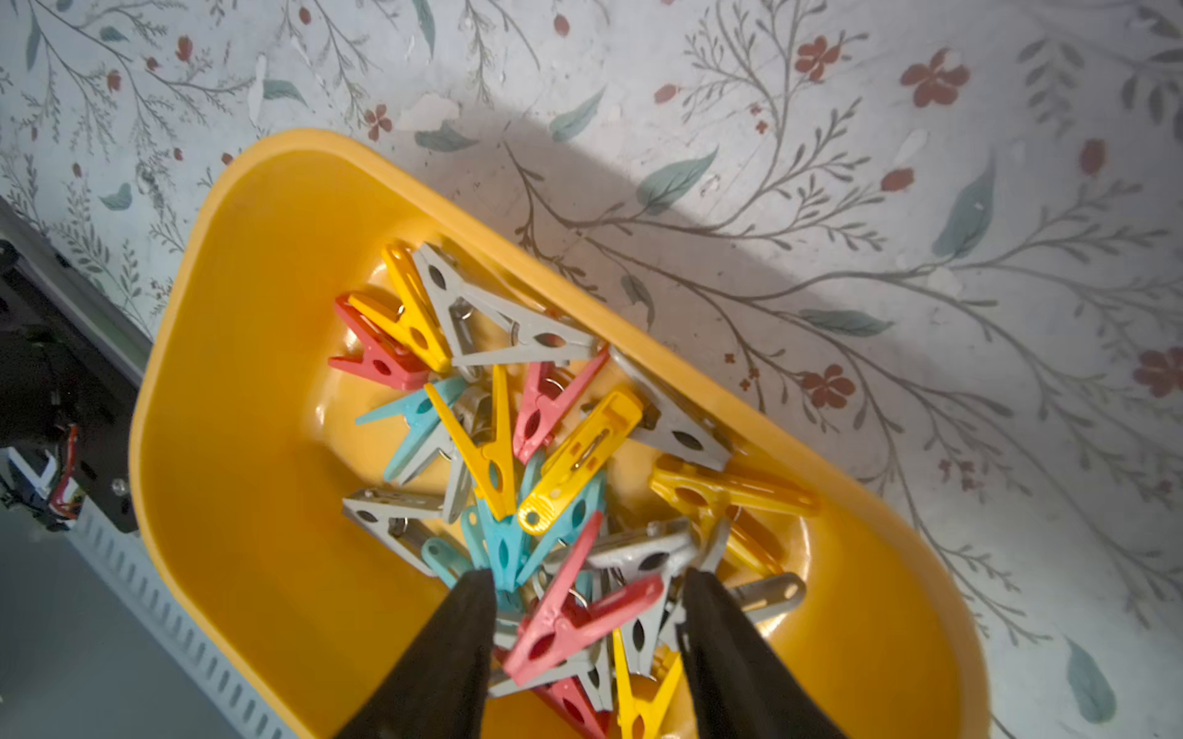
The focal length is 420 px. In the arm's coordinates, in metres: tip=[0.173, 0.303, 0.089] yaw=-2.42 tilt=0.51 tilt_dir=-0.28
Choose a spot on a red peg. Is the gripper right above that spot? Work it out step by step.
Red peg: at (580, 624)
Where the gripper would land: (641, 493)
Gap right in the picture ≈ -0.014 m
Gap up in the picture ≈ -0.032 m
Picture right, in the arm's axes = (cos(yaw), sin(yaw)) = (cos(-2.42), sin(-2.42)) = (-0.751, -0.661)
Picture up, in the arm's axes = (-sin(yaw), cos(yaw)) = (0.661, -0.751)
Move = gap right · picture right + gap up · picture up = -0.014 · (-0.751, -0.661) + (-0.032) · (0.661, -0.751) = (-0.011, 0.033) m
Target = tip + move = (0.173, 0.303) + (-0.011, 0.033) = (0.162, 0.336) m
Length of the move = √((-0.011)² + 0.033²) = 0.035 m
Lined up (within 0.02 m)? 0.035 ≥ 0.02, so no
